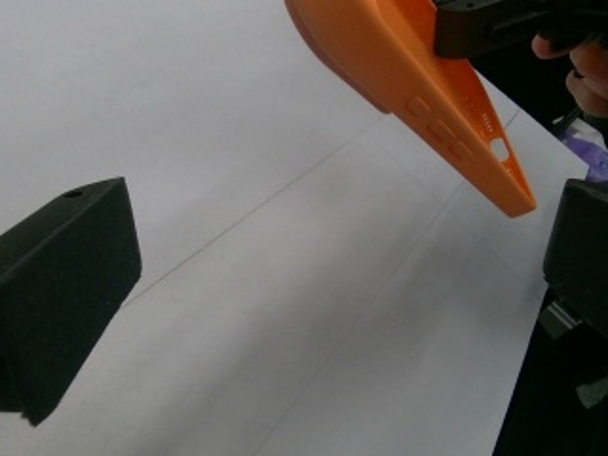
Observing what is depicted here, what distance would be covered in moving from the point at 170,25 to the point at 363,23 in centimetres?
29.0

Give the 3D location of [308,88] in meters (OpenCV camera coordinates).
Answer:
(0.004, -0.116, 0.343)

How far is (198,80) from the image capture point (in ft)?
0.973

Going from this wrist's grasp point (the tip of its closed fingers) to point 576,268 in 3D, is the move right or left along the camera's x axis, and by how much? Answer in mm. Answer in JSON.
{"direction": "right", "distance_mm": 45}

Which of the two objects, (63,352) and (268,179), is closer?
(63,352)

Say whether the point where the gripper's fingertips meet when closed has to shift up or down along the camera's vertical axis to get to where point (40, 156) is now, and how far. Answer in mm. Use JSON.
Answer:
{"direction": "up", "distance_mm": 33}

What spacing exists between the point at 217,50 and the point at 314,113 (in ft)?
0.292

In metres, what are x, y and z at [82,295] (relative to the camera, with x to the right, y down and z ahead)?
(-0.038, 0.011, 0.071)

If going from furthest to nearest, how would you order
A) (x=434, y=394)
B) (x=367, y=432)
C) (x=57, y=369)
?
1. (x=434, y=394)
2. (x=367, y=432)
3. (x=57, y=369)

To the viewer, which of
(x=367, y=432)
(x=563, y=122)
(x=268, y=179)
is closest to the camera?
(x=367, y=432)

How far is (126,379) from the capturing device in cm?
18.4

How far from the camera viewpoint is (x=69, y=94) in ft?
0.813

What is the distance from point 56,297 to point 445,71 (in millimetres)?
175

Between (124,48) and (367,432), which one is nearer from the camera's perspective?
(367,432)

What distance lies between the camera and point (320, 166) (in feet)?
0.988

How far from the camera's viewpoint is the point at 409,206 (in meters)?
0.319

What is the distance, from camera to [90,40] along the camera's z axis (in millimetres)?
275

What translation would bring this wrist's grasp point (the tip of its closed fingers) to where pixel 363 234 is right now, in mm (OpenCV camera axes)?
(34, 9, 177)

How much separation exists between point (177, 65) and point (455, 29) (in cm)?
20.6

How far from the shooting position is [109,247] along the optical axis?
0.079 metres

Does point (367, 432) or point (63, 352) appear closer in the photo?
point (63, 352)

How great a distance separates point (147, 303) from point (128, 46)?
187 millimetres

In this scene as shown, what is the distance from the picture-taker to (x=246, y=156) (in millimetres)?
277

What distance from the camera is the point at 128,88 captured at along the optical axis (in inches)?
10.54

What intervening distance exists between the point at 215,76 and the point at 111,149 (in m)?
0.104

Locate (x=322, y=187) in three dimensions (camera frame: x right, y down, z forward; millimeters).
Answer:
(13, -29, 291)

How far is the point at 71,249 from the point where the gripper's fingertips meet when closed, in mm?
61
